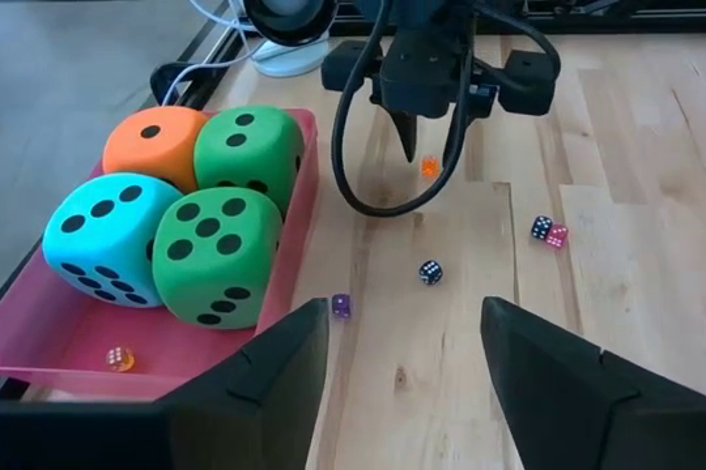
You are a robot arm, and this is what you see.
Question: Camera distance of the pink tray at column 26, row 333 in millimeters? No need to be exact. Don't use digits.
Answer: three hundred eight millimetres

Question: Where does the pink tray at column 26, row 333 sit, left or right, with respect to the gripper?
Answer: left

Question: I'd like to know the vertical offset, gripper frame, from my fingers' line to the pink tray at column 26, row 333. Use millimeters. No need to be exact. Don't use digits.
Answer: down one hundred fifteen millimetres

